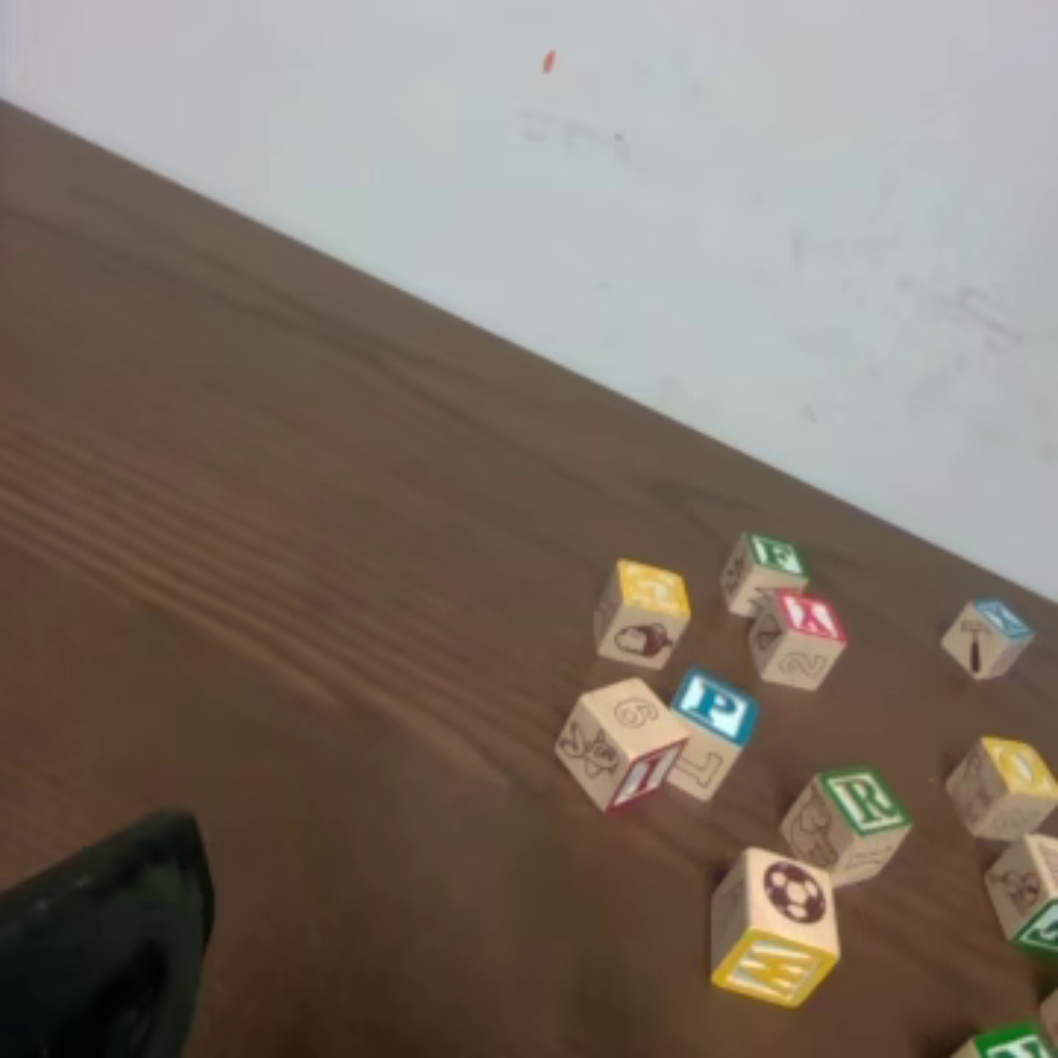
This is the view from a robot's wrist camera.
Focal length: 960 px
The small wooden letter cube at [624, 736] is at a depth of 0.320 metres.
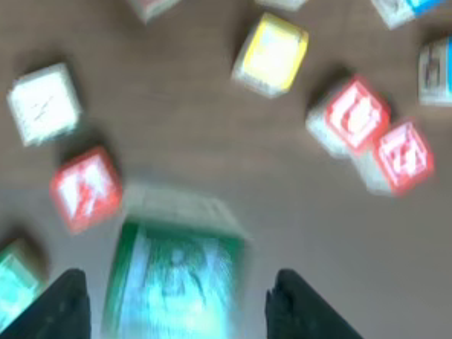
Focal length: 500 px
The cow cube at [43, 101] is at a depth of 0.264 metres.
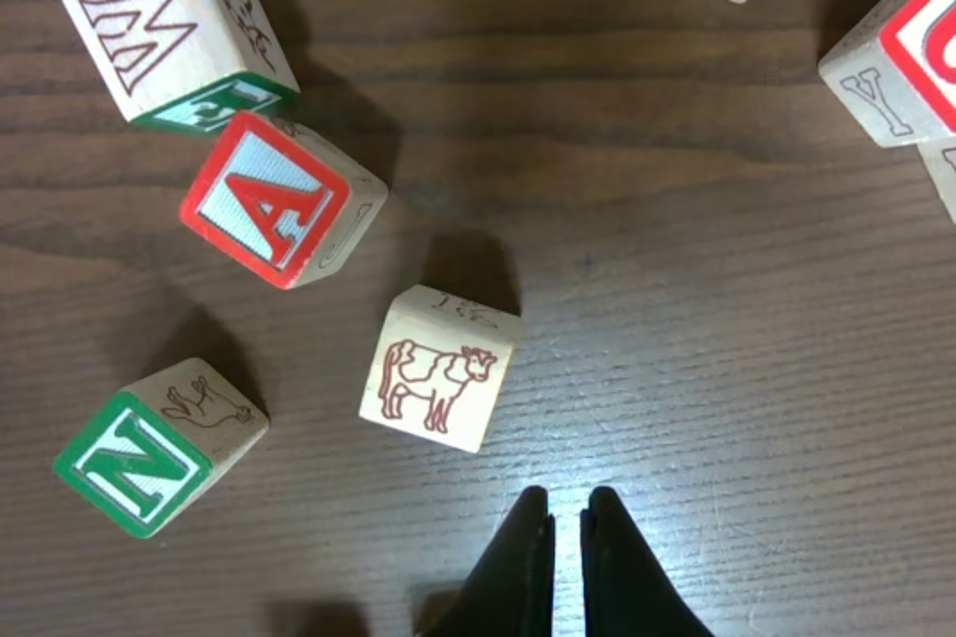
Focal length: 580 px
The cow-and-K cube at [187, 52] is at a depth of 0.121 metres.
